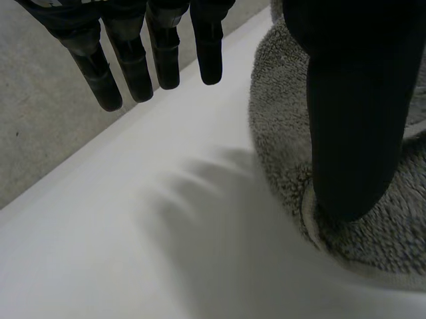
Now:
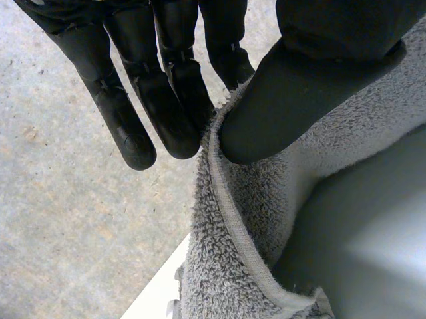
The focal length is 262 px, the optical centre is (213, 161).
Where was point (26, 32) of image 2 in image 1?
out of view
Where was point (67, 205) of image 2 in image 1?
out of view
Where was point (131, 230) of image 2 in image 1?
out of view
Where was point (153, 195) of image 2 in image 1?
[18, 116]
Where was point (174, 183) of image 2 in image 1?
[48, 109]
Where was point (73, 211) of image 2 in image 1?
out of view
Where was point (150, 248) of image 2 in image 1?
[5, 174]
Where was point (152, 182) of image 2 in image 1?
[18, 101]
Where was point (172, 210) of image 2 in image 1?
[41, 137]
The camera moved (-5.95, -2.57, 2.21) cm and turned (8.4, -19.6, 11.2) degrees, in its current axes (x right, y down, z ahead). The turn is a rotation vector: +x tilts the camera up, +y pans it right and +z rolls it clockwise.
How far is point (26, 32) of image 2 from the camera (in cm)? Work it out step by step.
Match in image 1: out of view, so can't triangulate
Estimated depth ~ 56.5 cm
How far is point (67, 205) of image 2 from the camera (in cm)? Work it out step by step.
Match in image 1: out of view, so can't triangulate
Estimated depth ~ 56.8 cm
